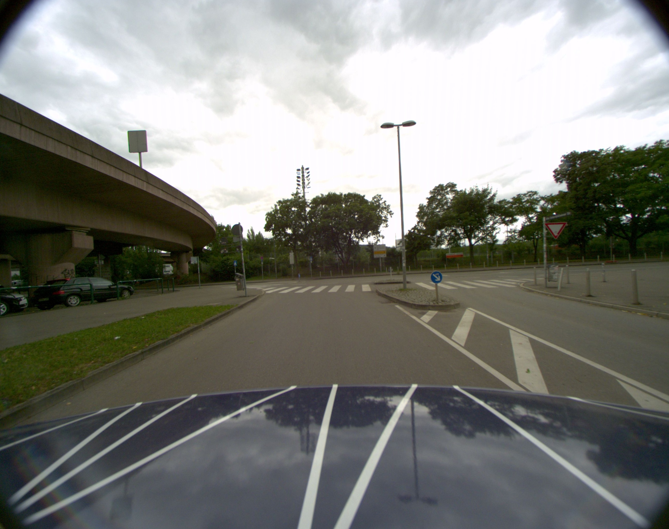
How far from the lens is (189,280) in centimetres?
4273

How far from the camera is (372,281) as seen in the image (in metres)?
21.9

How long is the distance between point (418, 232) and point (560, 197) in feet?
76.3

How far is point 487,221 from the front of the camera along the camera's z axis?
116 feet

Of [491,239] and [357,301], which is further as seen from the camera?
[491,239]

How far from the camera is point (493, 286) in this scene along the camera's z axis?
43.7 feet

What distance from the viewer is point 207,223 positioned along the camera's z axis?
101 feet

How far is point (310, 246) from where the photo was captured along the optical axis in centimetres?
4044

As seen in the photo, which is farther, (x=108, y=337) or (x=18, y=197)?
(x=18, y=197)

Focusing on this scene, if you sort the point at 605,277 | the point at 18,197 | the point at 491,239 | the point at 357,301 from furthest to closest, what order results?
the point at 491,239
the point at 605,277
the point at 18,197
the point at 357,301

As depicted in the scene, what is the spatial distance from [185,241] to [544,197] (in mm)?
52413

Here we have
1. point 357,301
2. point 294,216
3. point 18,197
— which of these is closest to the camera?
point 357,301

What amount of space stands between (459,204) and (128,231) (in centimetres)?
3896

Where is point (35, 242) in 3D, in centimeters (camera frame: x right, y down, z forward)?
(-1871, -152, 1464)

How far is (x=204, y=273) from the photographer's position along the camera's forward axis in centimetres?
4397

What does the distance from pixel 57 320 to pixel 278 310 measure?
7.08 metres

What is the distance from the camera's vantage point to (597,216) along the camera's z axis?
104 ft

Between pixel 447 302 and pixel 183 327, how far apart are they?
26.3 ft

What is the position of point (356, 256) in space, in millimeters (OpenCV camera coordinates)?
(3584, -1927, 40986)

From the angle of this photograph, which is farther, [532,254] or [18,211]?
[532,254]

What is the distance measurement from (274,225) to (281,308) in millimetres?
27101

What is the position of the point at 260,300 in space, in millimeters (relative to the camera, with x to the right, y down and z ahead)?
(-3741, 1673, 11735)

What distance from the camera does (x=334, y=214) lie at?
1280 inches
